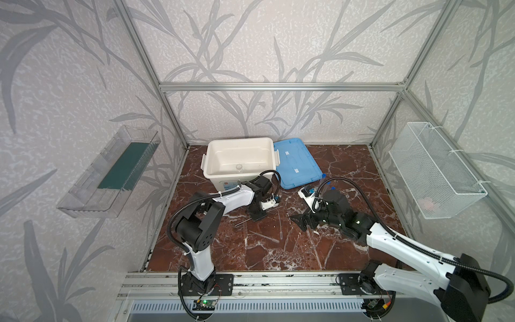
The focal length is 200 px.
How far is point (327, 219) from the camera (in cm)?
66.6
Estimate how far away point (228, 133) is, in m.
1.222
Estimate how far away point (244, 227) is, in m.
0.903
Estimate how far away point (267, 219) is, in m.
0.930
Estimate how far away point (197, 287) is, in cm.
68.7
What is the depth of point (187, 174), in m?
1.097
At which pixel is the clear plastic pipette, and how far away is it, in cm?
(281, 235), 87.4 cm
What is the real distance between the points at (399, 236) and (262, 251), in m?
0.531
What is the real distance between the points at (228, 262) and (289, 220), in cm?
31.5
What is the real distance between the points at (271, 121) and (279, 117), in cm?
5.9
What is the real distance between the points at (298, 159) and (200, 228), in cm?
76.9
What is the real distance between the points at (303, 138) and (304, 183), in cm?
33.9
